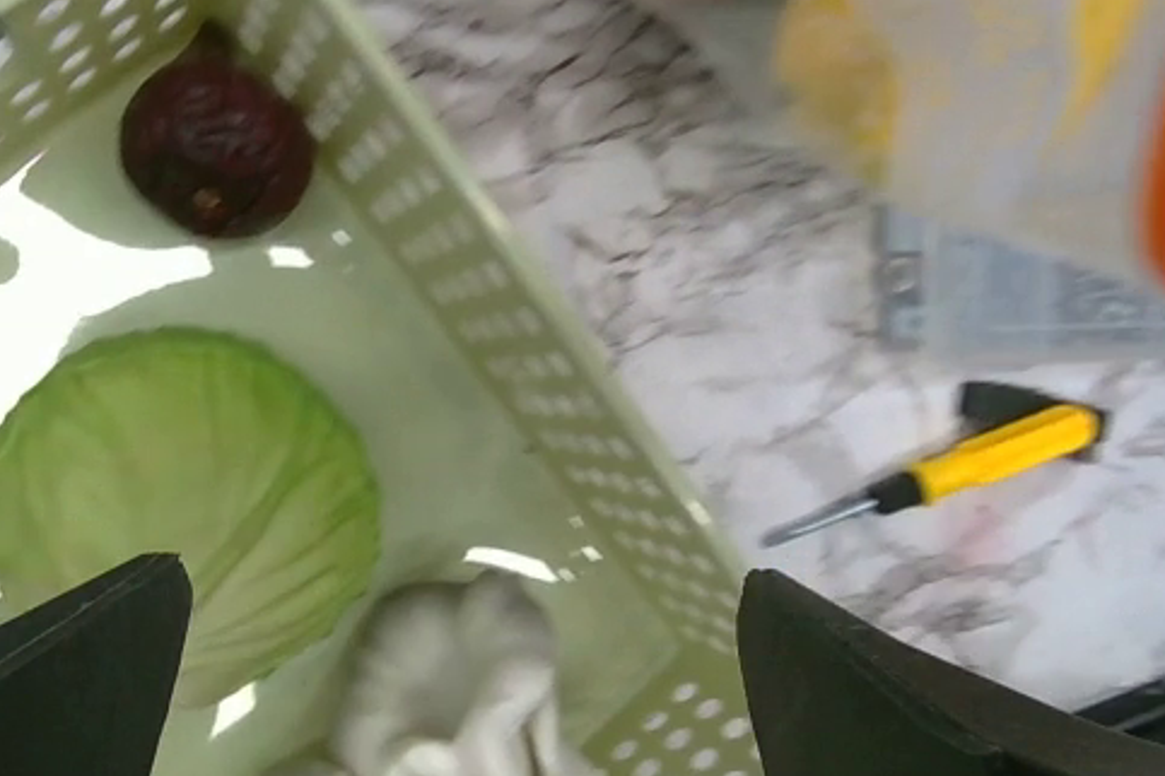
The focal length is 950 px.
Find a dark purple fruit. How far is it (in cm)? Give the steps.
Position in the image: (215, 148)
Opposite edges: (155, 206), (276, 92)
Size in the image = sqrt((276 - 155)**2 + (206 - 92)**2) = 166 px
Actual size ~ 4.4 cm
Distance = focal length * actual size / size in the image = 950 * 4.4 / 166 = 25.2 cm
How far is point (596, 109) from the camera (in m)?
0.326
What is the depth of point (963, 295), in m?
0.373
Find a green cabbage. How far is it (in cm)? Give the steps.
Position in the image: (162, 439)
Opposite edges: (37, 387), (330, 631)
Size in the image = sqrt((330 - 37)**2 + (631 - 387)**2) = 381 px
Actual size ~ 9.4 cm
Distance = focal length * actual size / size in the image = 950 * 9.4 / 381 = 23.4 cm
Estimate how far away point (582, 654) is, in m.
0.342
